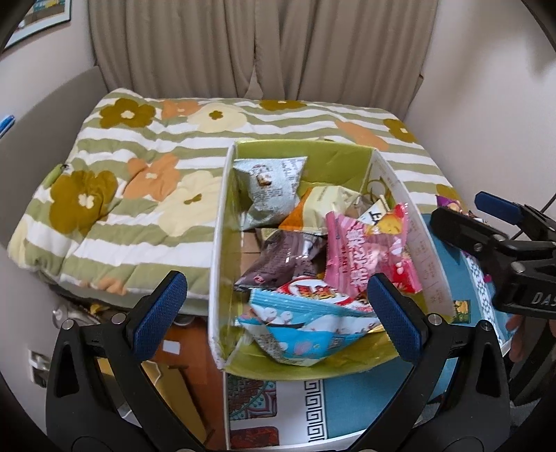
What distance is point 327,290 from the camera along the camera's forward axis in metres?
0.186

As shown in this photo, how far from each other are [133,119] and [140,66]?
0.567m

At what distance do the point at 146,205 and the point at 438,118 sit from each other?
1.743 m

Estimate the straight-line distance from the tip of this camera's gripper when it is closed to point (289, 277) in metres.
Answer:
0.144

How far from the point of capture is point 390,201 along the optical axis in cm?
33.4

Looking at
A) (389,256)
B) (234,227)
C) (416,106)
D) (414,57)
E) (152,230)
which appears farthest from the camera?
(416,106)

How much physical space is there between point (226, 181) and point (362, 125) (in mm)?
1147

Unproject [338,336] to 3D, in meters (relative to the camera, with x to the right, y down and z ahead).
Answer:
(0.052, 0.102, 0.157)

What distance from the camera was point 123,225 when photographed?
0.573m

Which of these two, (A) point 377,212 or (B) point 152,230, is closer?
(A) point 377,212

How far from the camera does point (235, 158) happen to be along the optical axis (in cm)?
32.9

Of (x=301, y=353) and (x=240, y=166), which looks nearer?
(x=301, y=353)

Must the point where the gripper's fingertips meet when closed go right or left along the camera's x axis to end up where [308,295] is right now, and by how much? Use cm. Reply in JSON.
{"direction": "right", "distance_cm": 2.6}

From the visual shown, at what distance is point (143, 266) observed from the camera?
49.9 centimetres

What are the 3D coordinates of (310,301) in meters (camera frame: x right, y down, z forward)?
(0.024, 0.063, 0.149)

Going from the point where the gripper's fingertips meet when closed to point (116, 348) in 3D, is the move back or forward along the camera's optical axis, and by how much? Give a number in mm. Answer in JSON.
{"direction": "back", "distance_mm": 81}

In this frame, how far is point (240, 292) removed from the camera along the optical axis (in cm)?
28.6

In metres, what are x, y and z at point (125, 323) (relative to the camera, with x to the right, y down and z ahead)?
(-0.063, 0.044, 0.063)

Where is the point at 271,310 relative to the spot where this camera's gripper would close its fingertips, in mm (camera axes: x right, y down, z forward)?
(-5, 32, 13)

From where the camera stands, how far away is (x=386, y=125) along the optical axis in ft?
3.961

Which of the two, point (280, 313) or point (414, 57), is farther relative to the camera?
point (414, 57)

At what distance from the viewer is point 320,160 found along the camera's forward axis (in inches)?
14.83

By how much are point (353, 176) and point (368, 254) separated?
209 millimetres

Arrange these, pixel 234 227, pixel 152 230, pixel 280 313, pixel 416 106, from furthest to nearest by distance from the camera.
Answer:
pixel 416 106
pixel 152 230
pixel 234 227
pixel 280 313

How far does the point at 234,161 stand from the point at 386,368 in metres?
0.413

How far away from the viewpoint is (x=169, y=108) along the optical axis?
1.016 metres

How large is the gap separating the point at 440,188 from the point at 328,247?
1.000 m
